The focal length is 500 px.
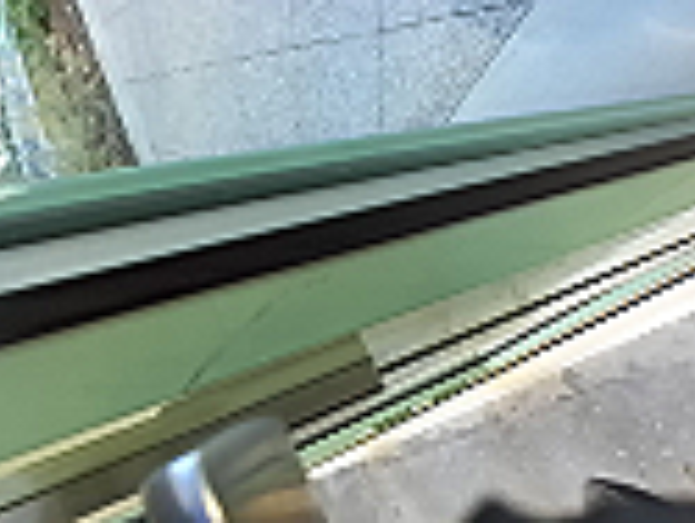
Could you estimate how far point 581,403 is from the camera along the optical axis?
108.2cm

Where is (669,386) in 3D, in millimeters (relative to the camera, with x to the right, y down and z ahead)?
(601, 234, 933)

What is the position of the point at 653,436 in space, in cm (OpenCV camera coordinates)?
(59.4, 34.1, 97.2)

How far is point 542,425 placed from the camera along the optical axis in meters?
1.178

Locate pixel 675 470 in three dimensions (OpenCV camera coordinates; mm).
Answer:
(627, 400, 957)

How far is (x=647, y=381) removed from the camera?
96.1 cm

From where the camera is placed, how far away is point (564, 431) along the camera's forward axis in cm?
112.9

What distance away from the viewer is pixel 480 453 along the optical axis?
53.04 inches

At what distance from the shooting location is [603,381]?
3.396 ft

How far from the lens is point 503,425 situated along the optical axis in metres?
1.272

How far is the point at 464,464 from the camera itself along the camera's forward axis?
55.24 inches

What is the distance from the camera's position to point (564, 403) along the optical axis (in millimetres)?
1116

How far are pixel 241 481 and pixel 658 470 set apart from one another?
109.9cm
